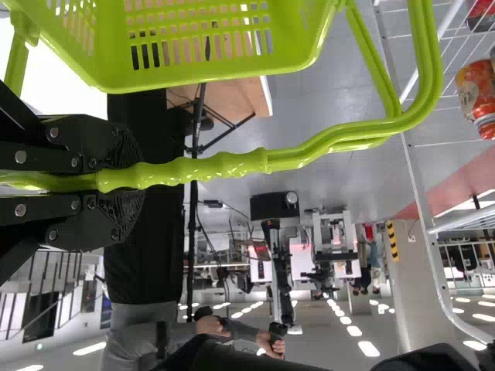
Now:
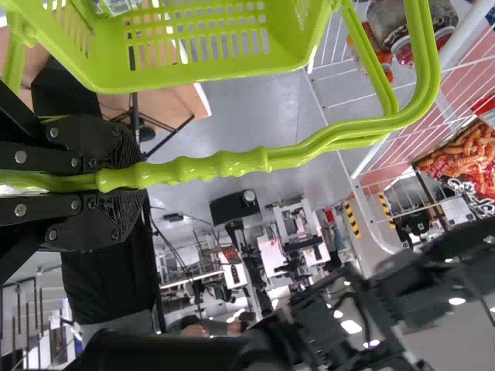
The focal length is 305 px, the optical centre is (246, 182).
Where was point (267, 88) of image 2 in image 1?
[335, 96]
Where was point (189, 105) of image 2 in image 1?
[252, 102]
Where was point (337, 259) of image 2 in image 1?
[368, 276]
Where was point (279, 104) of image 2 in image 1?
[343, 114]
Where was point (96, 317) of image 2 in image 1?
[129, 297]
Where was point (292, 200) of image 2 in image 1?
[334, 210]
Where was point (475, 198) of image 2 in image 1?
out of view
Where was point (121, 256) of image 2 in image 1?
[162, 243]
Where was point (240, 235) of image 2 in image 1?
[275, 235]
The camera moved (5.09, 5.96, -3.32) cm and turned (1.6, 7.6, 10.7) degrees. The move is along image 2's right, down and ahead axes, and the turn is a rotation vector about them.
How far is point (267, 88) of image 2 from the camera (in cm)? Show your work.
Match in image 1: (335, 96)
Lens distortion: small
Without the rotation = (335, 96) rotated by (-1.6, -7.6, -10.7) degrees = (276, 96)
Shift in x = 276 − 267 = 9 px, too small to triangulate
Depth by eye ≈ 182.3 cm
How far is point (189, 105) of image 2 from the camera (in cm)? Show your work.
Match in image 1: (252, 102)
Lens distortion: small
Without the rotation = (252, 102) rotated by (-1.6, -7.6, -10.7) degrees = (197, 114)
Shift in y = 114 − 105 = 9 px, too small to triangulate
Depth by eye ≈ 152.1 cm
